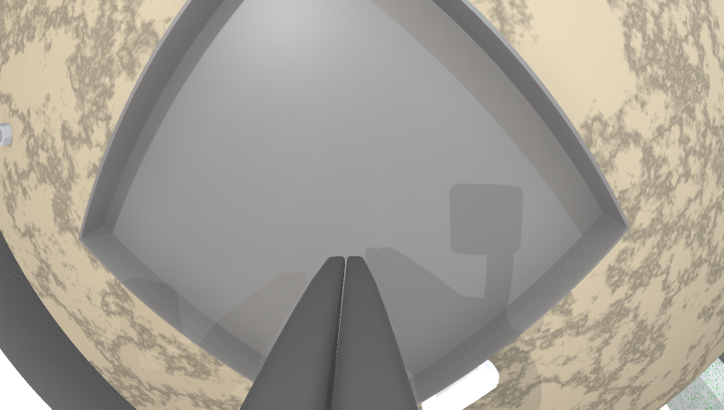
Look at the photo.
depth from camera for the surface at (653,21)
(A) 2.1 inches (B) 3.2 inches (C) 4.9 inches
(C)
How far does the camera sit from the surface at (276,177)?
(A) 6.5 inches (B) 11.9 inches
(A)
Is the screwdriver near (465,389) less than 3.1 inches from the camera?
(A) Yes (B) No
(B)
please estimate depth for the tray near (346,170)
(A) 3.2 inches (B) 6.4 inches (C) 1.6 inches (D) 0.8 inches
(B)
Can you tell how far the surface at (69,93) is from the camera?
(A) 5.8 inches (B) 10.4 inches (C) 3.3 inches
(A)
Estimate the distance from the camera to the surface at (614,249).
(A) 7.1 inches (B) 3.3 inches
(A)
